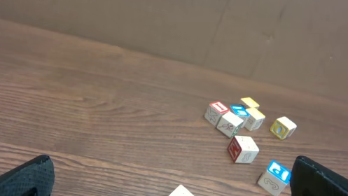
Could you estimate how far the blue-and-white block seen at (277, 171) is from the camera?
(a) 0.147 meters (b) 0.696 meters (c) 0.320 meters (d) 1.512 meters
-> (c) 0.320 meters
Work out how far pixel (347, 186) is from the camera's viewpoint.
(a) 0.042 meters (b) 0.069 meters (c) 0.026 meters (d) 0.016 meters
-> (b) 0.069 meters
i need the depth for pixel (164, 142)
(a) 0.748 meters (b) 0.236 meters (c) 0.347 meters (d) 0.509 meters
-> (c) 0.347 meters
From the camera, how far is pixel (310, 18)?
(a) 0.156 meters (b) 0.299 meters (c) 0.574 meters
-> (c) 0.574 meters
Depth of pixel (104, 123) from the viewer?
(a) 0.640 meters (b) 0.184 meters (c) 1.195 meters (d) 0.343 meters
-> (d) 0.343 meters
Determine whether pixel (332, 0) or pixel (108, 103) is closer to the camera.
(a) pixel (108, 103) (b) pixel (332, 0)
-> (a) pixel (108, 103)
